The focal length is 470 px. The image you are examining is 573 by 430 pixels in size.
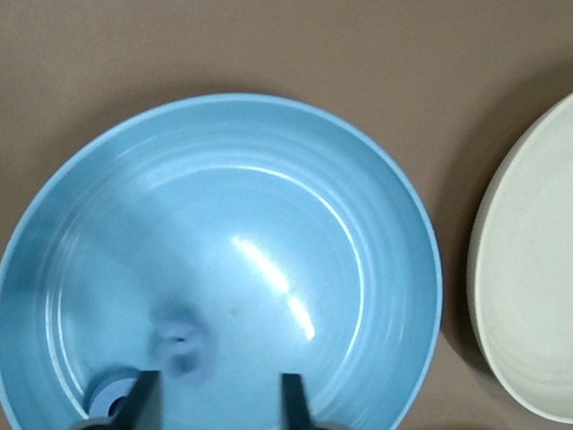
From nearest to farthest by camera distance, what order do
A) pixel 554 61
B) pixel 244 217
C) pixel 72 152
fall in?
pixel 72 152 → pixel 244 217 → pixel 554 61

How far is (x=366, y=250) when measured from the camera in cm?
23.8

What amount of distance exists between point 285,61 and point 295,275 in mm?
100

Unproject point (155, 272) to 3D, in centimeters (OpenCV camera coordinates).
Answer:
(-5.9, 2.6, 20.7)

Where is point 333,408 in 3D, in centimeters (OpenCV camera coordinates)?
(2.4, 10.1, 24.4)

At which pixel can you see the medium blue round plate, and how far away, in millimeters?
[99,216], 192 millimeters

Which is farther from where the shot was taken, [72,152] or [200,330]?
[200,330]

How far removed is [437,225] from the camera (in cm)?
25.8

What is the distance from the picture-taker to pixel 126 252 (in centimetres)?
20.1

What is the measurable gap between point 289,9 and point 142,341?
16.3 cm

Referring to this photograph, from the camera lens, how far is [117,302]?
20.3cm

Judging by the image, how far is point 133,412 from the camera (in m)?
0.130

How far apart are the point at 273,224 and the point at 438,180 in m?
0.093

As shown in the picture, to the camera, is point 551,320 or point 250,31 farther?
point 551,320

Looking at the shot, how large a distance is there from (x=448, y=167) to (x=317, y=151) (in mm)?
81

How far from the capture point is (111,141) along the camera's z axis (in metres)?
0.173

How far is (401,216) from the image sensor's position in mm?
227

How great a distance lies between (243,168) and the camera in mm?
212
